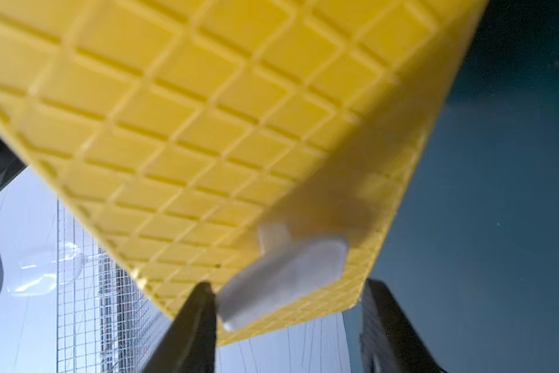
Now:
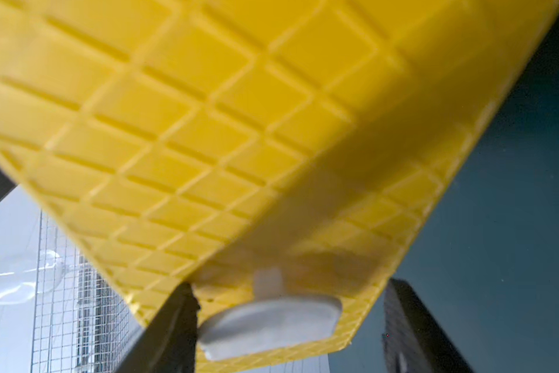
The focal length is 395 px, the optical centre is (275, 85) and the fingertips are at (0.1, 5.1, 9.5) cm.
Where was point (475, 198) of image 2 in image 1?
[469, 143]
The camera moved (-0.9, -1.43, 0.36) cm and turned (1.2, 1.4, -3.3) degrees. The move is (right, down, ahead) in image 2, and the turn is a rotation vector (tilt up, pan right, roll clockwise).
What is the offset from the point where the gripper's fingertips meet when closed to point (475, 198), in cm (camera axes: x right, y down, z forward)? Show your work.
Match in image 1: (469, 143)
Lens distortion: small, but non-square pixels can throw off triangulation
Estimated depth ≈ 19.8 cm
Right of the camera ≈ 10.0 cm
Down from the camera ≈ 5.3 cm
From the fingertips = (right, down, depth) - fingertips = (10.0, 5.3, 19.8) - (0.1, 5.1, 9.5) = (9.9, 0.2, 10.3) cm
If I closed now, would that point be between the fingertips? no
